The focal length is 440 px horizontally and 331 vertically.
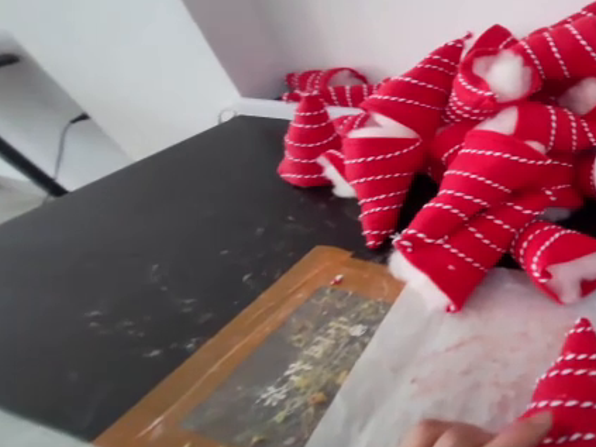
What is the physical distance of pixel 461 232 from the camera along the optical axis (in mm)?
377

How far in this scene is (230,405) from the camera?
1.331 feet

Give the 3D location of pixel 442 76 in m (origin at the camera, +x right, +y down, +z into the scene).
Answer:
(0.124, -0.195, 0.433)

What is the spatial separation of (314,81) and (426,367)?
1.964ft

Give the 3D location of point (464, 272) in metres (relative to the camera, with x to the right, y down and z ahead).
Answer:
(0.123, 0.059, 0.369)

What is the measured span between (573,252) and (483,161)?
0.127 meters

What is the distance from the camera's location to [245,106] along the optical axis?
834 millimetres

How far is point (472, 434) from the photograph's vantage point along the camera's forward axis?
241 millimetres

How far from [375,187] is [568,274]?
0.232 meters

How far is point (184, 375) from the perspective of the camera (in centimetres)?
44.5

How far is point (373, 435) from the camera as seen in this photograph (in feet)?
1.113

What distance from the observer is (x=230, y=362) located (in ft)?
1.435

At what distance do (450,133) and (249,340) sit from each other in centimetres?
29.2

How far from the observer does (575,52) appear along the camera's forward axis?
346mm

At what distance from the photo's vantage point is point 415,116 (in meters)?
0.453

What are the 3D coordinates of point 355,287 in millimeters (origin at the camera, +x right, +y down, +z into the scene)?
(48, 78, 454)
